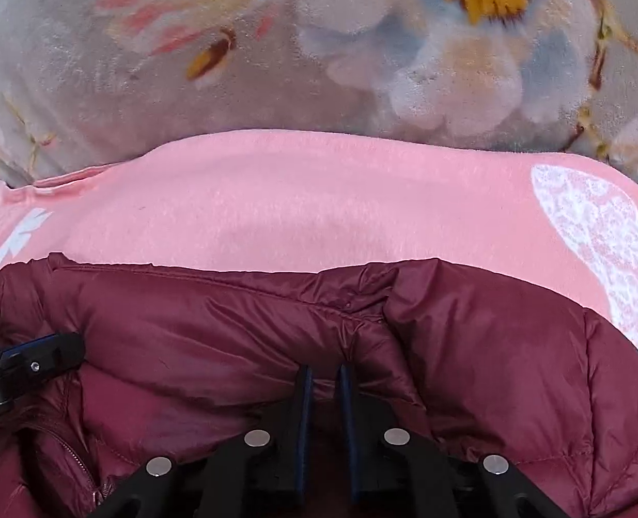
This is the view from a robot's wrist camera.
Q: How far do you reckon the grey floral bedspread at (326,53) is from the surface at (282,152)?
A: 0.082 m
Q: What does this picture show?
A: It shows a robot's or hand-held gripper's black fingers over a maroon padded garment, with pink and floral fabrics behind it.
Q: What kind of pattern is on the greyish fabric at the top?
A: It has a print of large, soft-coloured flowers.
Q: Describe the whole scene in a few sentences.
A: A shiny maroon padded garment lies in front of a pink fabric with white patterned shapes, and a greyish fabric with a floral print is behind that. Black gripper fingers with round silver fasteners reach in from the bottom of the view. Another black piece with a small screw shows at the left edge, and part of a zip is visible on the garment at the lower left.
